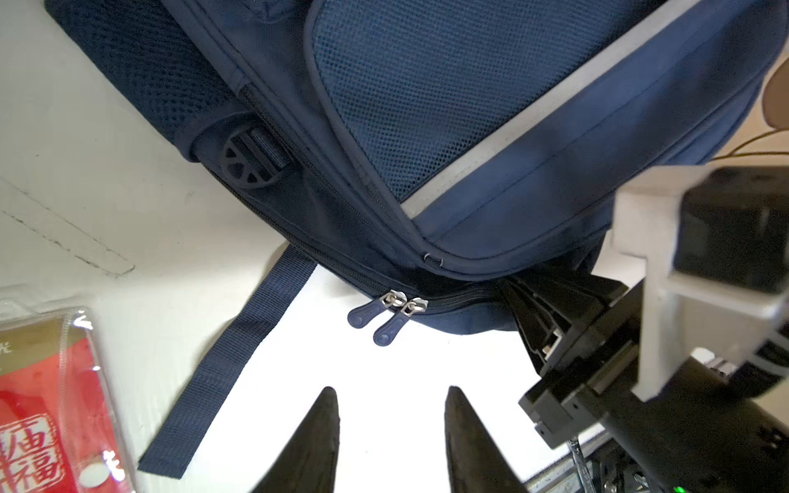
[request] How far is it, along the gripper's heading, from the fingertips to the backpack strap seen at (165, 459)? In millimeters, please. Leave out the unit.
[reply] 30
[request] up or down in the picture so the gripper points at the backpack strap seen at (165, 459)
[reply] down
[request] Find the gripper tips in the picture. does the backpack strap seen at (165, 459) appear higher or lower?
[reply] lower
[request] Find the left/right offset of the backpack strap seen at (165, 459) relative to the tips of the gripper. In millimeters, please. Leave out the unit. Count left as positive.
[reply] 136
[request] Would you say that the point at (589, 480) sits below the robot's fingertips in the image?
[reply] yes
